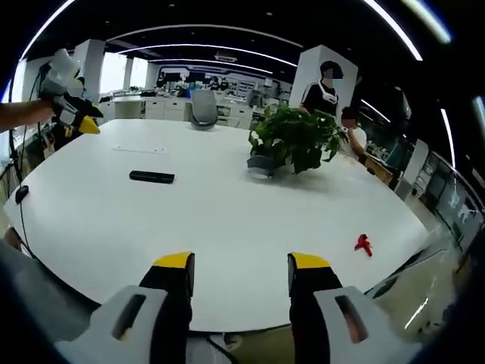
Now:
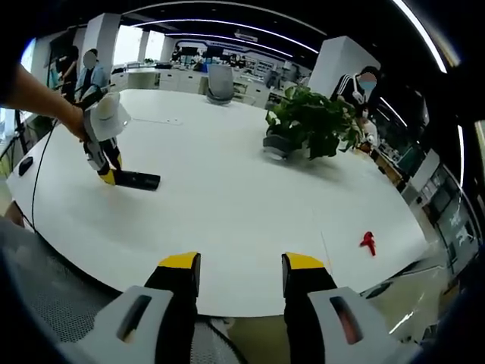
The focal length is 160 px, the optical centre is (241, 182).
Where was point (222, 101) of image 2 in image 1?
[206, 126]
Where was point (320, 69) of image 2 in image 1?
[299, 82]
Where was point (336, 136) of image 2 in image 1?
[318, 147]
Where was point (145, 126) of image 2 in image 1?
[133, 156]
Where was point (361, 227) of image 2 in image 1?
[354, 231]
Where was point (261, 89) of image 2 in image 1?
[245, 109]
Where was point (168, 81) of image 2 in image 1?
[154, 109]
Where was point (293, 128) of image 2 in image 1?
[276, 146]
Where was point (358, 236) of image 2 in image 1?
[351, 240]
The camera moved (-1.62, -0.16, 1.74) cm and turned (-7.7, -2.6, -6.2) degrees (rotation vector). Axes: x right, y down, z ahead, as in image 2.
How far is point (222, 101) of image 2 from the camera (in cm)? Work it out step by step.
Same point in image 1: (206, 126)
Lens distortion: too large to triangulate
Estimated depth: about 89.2 cm
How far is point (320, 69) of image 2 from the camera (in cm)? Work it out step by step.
Same point in image 1: (299, 82)
Lens distortion: too large to triangulate
Estimated depth: about 233.8 cm
